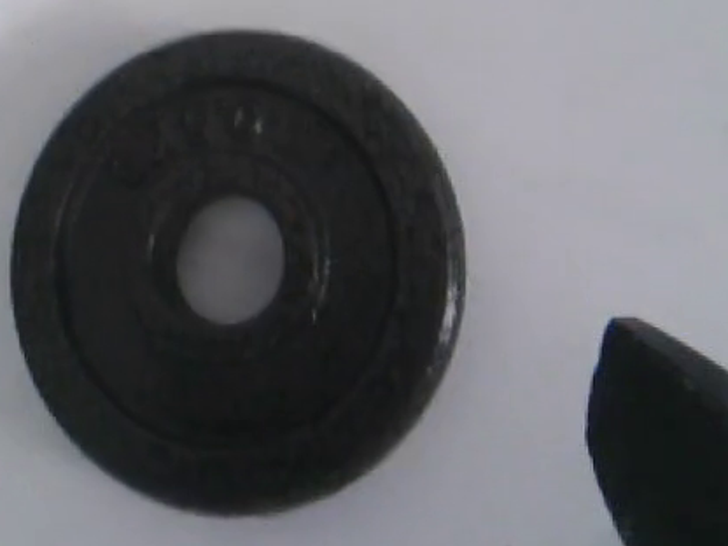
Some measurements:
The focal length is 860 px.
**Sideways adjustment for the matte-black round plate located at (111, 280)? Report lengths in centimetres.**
2.9 centimetres to the left

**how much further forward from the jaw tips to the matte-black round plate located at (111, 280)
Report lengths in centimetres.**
roughly 5.2 centimetres

